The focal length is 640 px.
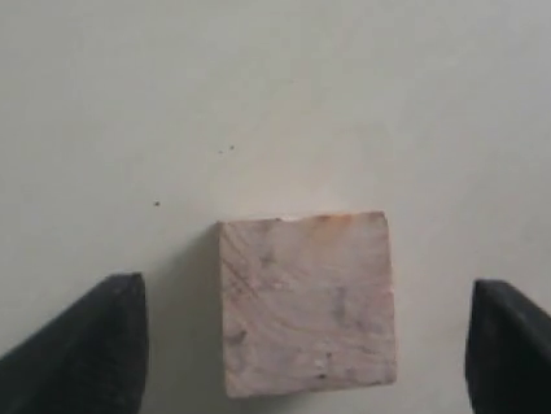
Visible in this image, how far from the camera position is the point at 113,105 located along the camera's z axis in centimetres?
18.3

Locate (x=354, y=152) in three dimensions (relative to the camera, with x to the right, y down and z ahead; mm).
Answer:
(24, -16, 190)

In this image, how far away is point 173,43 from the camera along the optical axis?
0.185 m

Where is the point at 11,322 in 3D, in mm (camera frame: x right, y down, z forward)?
(-71, 30, 180)

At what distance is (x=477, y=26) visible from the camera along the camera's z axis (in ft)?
0.638

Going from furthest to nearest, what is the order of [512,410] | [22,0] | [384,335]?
1. [22,0]
2. [384,335]
3. [512,410]

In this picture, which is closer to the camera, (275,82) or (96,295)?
(96,295)

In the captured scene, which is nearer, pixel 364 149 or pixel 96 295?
pixel 96 295

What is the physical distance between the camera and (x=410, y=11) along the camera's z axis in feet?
0.631

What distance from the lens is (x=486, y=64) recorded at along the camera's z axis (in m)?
0.194

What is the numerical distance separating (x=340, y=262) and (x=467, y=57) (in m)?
0.089

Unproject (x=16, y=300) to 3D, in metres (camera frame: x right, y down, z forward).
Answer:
(-0.070, 0.025, 0.180)

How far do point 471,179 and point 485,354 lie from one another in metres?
0.092

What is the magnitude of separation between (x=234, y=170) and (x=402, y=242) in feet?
0.179

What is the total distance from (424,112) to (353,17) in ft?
0.119

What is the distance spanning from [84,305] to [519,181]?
5.55 inches

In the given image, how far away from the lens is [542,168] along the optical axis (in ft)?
0.641

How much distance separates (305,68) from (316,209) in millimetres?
43

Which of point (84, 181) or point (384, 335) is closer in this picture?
point (384, 335)

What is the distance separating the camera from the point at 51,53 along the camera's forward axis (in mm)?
182

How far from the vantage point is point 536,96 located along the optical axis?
0.642 ft

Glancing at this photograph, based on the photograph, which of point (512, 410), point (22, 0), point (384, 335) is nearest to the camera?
point (512, 410)

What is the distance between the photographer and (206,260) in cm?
18.5
